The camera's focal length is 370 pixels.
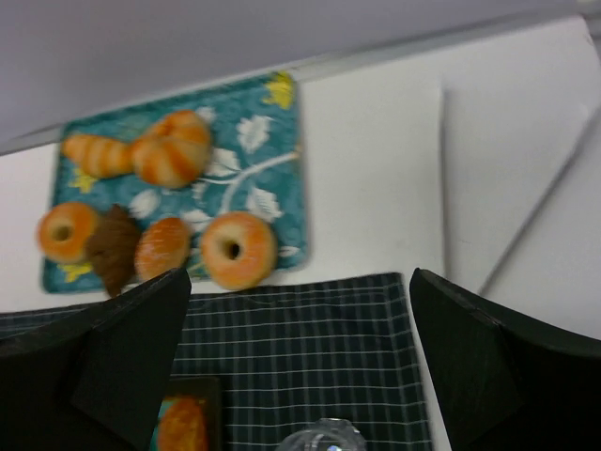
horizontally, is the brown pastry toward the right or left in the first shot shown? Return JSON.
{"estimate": "left"}
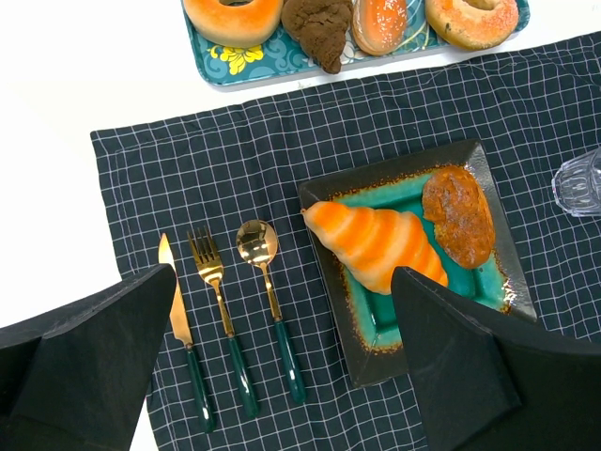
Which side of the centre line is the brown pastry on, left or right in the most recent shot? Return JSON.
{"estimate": "right"}
